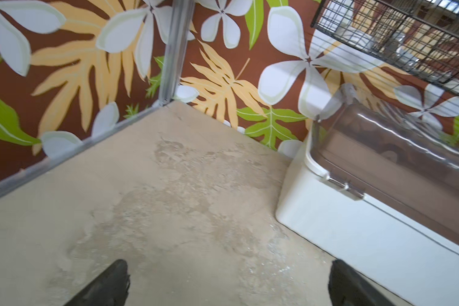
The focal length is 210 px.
Question: How far past the fingertips, in the pointing direction, is the brown lid at pixel (396, 186)?
Options: 70.3 centimetres | 25.6 centimetres | 15.4 centimetres | 42.4 centimetres
Answer: 15.4 centimetres

Question: Determine the left-right offset of the brown lid at pixel (396, 186) from the fingertips.
Options: 21.7 centimetres right | 21.7 centimetres left
Answer: 21.7 centimetres right

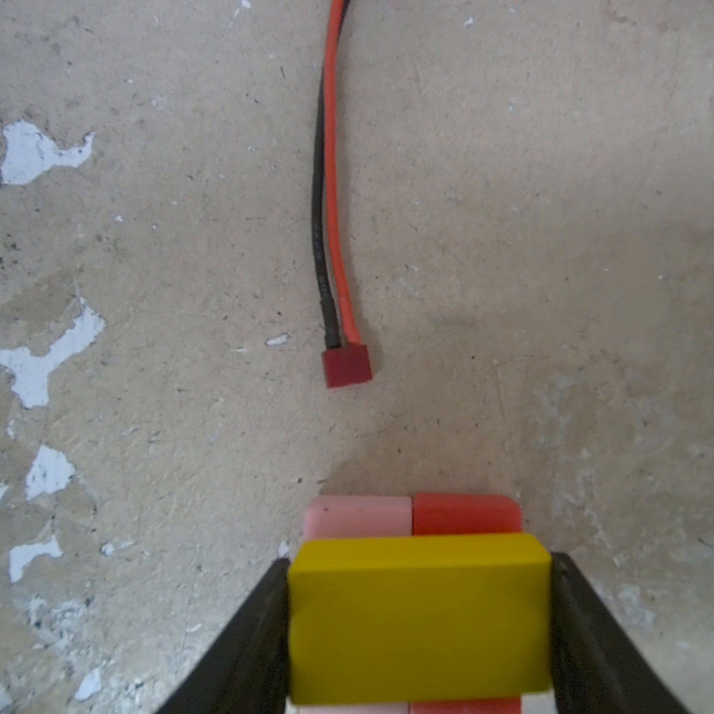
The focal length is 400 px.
Question: How far past the fingertips, in the pointing direction, is the pink block at pixel (356, 516)?
Answer: 1.7 centimetres

Question: Determine the left-right offset of the red block at pixel (463, 513) from the fingertips.
Answer: 1.5 centimetres right

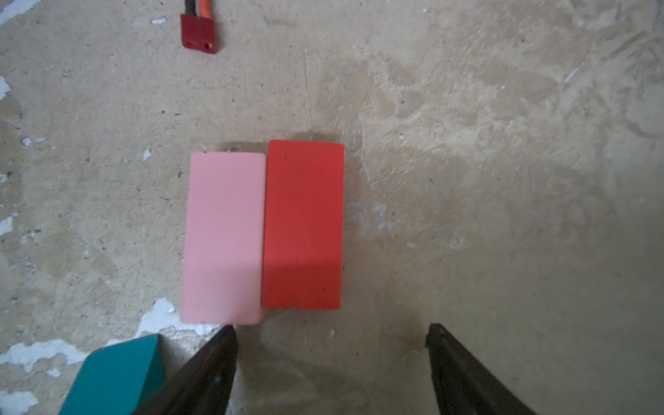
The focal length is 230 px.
Question: How far past the fingertips, in the pointing direction, is the red bar at pixel (302, 224)?
Answer: 1.4 centimetres

Question: Determine the left-right offset of the red bar at pixel (302, 224) from the fingertips.
Answer: 1.0 centimetres left

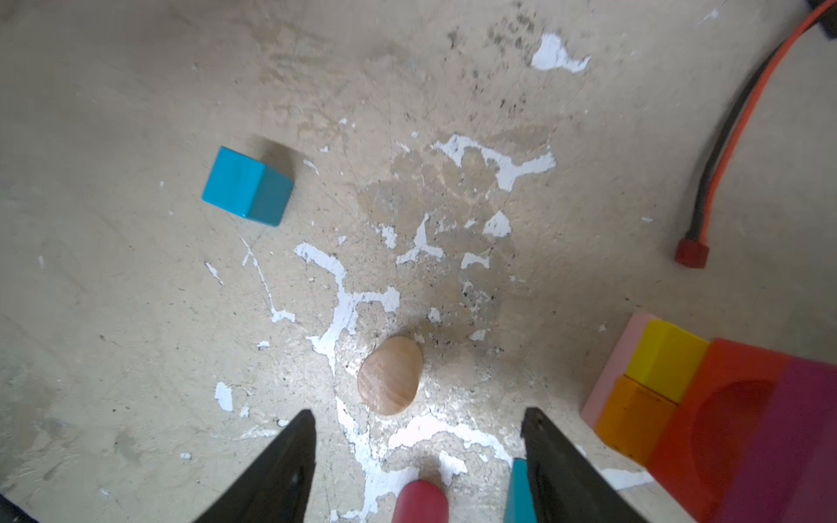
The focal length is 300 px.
Question: How far past the fingertips, in the pointing direction, is the teal block at pixel (515, 491)?
Answer: 2.1 centimetres

Question: Determine the left-right offset of the tan cylinder at pixel (390, 375) from the fingertips.
Answer: 1.1 centimetres left

